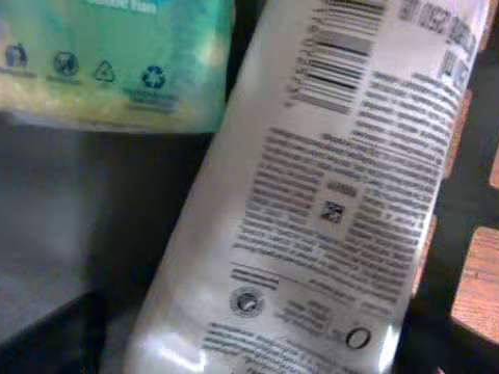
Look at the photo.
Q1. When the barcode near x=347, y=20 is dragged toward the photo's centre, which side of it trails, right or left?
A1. right

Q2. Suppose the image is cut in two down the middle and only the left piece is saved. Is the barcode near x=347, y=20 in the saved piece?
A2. no

